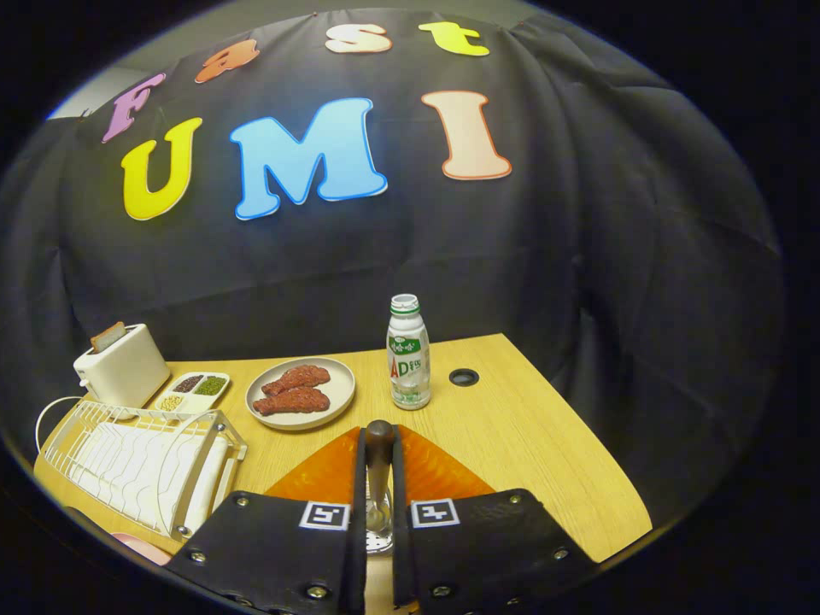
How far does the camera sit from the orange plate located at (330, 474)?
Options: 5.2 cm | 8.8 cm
8.8 cm
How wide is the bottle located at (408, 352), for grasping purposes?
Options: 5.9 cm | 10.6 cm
5.9 cm
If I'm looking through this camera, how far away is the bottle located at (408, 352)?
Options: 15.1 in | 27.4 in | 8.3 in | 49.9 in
15.1 in
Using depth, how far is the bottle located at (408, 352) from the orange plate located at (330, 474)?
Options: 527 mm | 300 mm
300 mm
